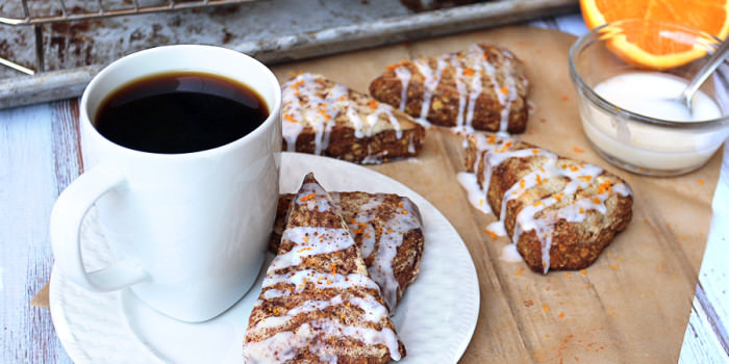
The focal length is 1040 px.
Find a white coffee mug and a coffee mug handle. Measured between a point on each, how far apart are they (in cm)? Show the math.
White coffee mug: at (175, 197), depth ≈ 42.5 cm
Coffee mug handle: at (72, 232), depth ≈ 40.9 cm
Difference across the image ≈ 4.0 cm
Depth difference = 42.5 - 40.9 = 1.6 cm
Straight-line distance = √(difference across the image² + depth difference²) = √(4.0² + 1.6²) = 4.3 cm
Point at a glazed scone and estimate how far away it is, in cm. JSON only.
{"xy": [549, 201], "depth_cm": 57.5}
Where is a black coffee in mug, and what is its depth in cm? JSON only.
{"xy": [179, 113], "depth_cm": 45.2}
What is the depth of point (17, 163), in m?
0.611
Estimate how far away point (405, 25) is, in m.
0.713
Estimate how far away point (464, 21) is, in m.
0.735
